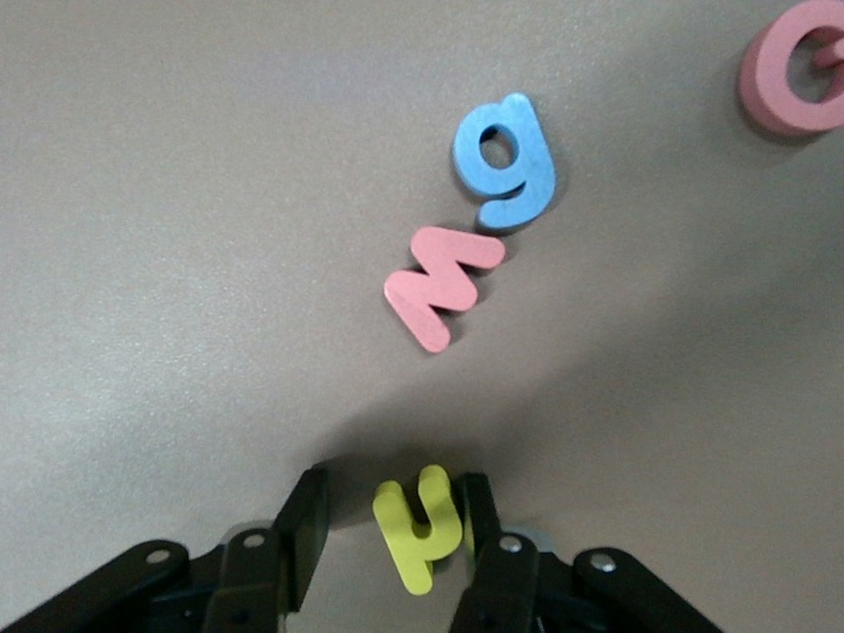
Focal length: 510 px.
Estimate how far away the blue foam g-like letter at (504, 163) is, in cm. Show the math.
Real size ≈ 3.3 cm
Edges: (482, 105), (527, 222)
Size in pixels = √((527 - 482)² + (222 - 105)²) = 125 px
Depth = focal length · real size / size in pixels = 510 · 3.3 / 125 = 13.5 cm
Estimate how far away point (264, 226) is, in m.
0.147
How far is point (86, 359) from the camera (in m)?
0.153
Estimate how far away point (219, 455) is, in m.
0.156
